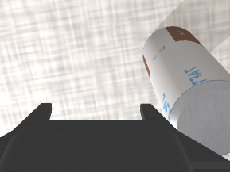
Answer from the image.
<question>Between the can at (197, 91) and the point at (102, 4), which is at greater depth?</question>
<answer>the point at (102, 4)</answer>
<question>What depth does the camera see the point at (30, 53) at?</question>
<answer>12.7 in</answer>
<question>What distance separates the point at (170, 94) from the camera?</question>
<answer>8.5 in</answer>
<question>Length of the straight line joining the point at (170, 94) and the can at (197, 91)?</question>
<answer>0.8 in</answer>
